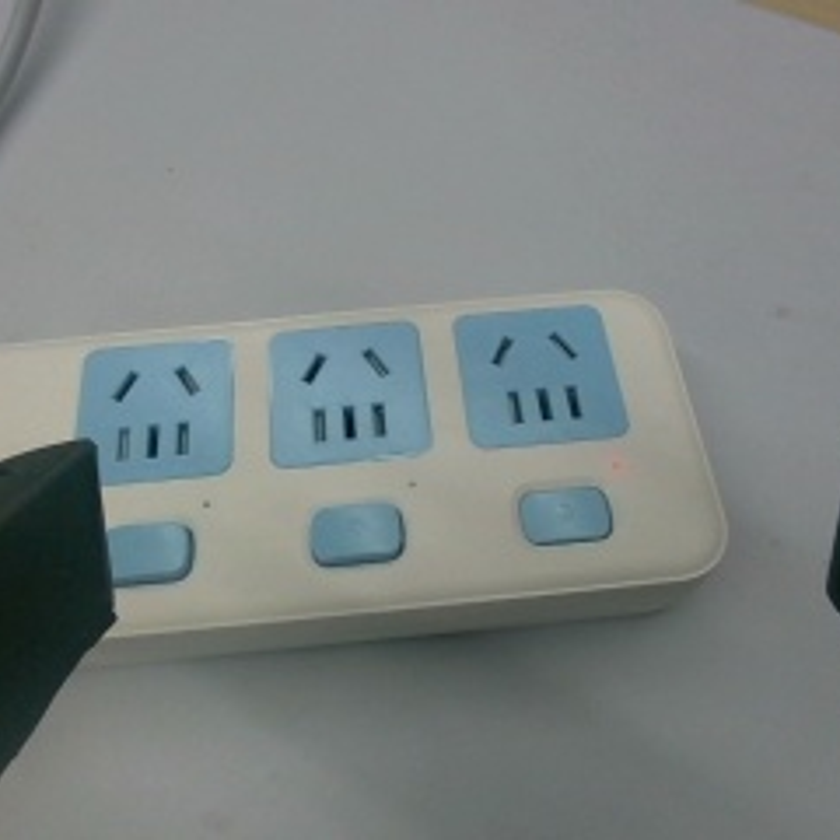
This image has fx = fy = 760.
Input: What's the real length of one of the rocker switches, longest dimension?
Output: 0.7 inches
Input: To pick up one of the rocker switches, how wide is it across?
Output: 0.5 inches
